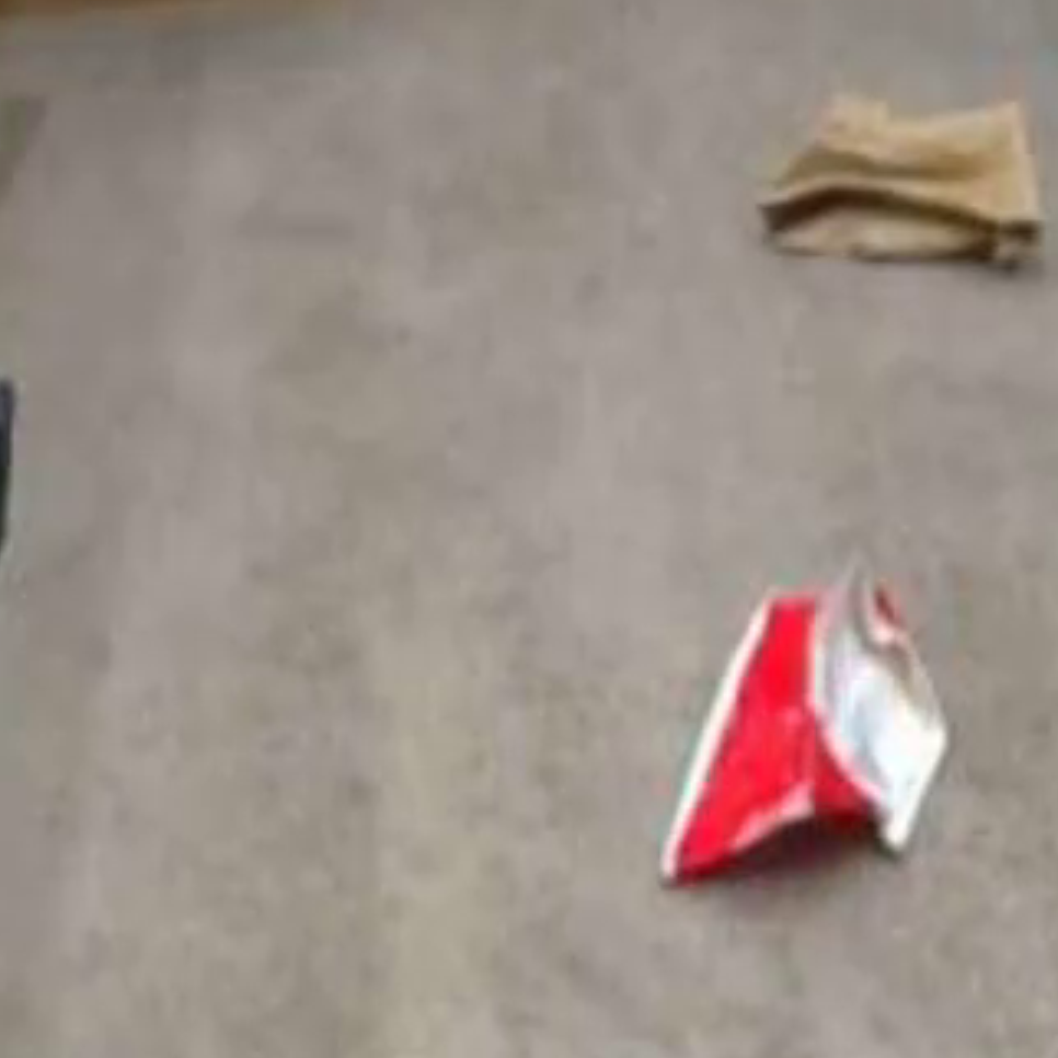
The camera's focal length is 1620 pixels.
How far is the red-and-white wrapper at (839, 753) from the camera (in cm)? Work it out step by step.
Real size ≈ 9.5 cm
Opposite edges: (715, 704), (926, 788)
Apparent size = √((926 - 715)² + (788 - 704)²) = 227 px
Distance = focal length · real size / apparent size = 1620 · 9.5 / 227 = 67.8 cm
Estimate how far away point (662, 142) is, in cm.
127.5
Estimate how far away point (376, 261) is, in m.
1.141
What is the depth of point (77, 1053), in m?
0.636
